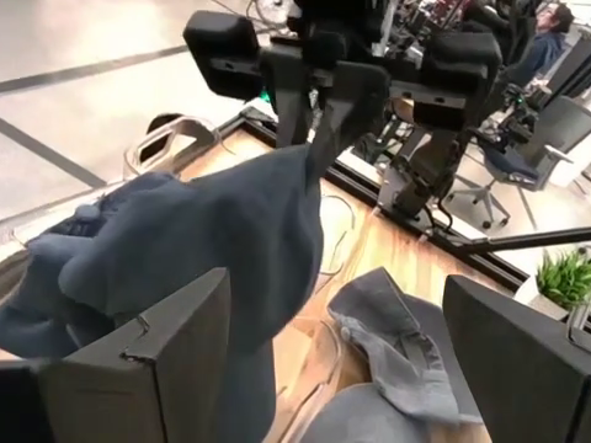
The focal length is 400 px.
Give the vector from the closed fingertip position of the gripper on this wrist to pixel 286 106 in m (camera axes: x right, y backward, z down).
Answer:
(-0.021, -0.129, -0.088)

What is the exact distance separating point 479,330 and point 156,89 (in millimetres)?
2986

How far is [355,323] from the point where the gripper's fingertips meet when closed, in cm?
37.6

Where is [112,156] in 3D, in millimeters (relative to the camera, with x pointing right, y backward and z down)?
(-909, -2038, -322)

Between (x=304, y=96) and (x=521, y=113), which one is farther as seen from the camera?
(x=521, y=113)

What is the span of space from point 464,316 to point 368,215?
26.97 inches

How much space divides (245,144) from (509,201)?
344.8 cm

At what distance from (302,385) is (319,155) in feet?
0.96

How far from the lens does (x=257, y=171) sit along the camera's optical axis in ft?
0.66

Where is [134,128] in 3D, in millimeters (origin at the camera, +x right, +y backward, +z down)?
(-903, -2302, -525)

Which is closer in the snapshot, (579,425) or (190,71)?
(579,425)

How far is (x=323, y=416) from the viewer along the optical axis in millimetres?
394

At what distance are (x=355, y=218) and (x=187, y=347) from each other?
2.238 feet

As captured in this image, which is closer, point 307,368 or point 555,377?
point 555,377

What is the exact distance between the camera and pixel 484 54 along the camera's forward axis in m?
0.21

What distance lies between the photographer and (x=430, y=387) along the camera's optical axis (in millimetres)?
443

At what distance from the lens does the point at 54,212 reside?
1.075ft

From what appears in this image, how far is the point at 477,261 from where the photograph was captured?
0.79 m

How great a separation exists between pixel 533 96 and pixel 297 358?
188.8 centimetres

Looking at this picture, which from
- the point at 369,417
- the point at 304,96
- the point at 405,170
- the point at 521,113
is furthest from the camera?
the point at 521,113

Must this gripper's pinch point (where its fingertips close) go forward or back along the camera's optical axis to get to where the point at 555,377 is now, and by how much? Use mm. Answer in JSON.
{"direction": "back", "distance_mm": 43}

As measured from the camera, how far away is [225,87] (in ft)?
0.96

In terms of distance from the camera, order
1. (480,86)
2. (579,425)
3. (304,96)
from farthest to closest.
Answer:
(304,96), (480,86), (579,425)

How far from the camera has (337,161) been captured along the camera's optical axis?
2.800 ft

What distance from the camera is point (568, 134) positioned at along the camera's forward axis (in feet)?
10.56

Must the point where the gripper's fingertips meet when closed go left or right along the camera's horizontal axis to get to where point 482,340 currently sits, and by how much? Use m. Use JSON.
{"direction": "right", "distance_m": 0.025}

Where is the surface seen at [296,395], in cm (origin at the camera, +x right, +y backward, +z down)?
(0.1, -41.2, 18.1)
